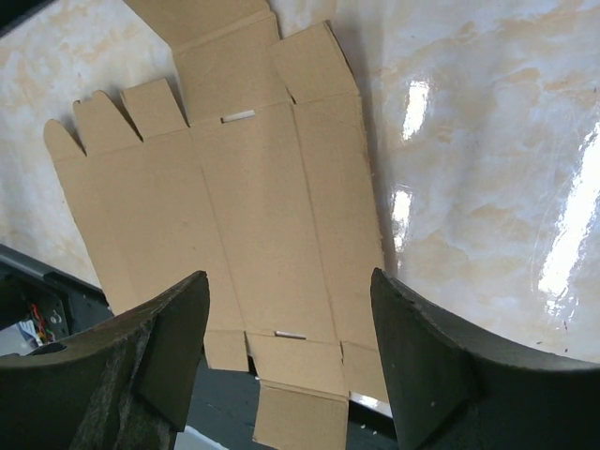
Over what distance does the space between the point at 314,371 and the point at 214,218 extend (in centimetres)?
15.1

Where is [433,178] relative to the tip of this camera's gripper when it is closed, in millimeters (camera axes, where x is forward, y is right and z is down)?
(62, 80, -49)

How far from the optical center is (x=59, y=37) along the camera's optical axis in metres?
0.31

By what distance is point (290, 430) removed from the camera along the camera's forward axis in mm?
318

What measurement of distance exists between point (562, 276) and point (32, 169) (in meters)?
0.49

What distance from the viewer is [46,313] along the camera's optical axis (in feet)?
1.57

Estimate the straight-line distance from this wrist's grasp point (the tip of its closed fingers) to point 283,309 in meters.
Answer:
0.16

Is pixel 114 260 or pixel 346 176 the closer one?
pixel 346 176

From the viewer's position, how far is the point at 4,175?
1.431 feet

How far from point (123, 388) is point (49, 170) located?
0.40 metres

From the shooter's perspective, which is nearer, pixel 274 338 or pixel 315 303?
pixel 315 303

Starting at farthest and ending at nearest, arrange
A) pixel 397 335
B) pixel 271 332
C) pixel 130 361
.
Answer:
pixel 271 332
pixel 397 335
pixel 130 361

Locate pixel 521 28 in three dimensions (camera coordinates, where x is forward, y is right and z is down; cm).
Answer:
(17.0, 10.4, -9.3)

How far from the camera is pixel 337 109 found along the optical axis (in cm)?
22.3

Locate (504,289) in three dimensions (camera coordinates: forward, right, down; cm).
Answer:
(21.2, 11.9, 3.6)

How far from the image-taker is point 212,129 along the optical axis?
271 millimetres

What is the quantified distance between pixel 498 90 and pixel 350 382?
0.747 ft

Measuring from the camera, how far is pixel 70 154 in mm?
358

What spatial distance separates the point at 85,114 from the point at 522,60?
1.109 ft

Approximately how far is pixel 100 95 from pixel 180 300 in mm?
277

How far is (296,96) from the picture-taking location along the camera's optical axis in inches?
9.12

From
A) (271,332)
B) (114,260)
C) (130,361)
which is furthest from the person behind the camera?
(114,260)

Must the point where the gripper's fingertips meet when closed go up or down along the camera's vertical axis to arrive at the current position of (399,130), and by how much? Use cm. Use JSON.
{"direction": "up", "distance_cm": 7.6}

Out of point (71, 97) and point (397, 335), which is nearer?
point (397, 335)

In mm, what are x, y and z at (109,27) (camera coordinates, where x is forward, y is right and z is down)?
(284, -149, -157)

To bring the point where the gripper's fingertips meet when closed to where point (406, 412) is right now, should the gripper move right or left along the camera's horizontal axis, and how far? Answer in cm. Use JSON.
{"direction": "right", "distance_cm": 3.3}

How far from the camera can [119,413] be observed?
0.233 feet
